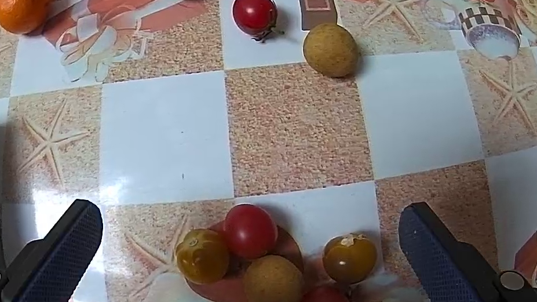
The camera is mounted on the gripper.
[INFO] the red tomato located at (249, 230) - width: 2.1 centimeters
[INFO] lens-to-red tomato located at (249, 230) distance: 13.5 centimeters
